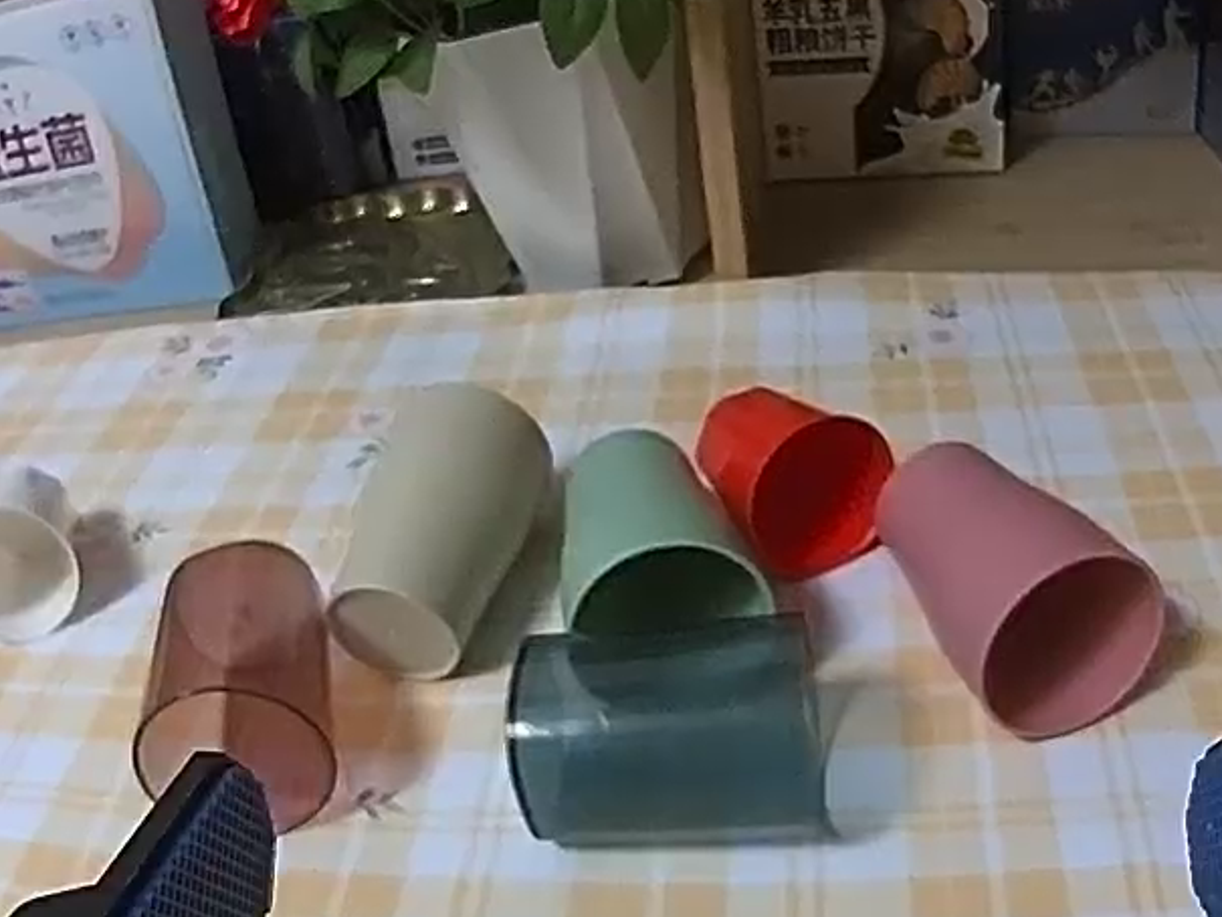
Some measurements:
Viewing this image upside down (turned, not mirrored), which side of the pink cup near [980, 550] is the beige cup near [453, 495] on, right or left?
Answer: right
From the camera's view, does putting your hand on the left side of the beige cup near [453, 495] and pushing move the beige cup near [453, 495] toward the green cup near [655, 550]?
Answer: yes
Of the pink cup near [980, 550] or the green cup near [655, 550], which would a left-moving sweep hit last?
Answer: the green cup
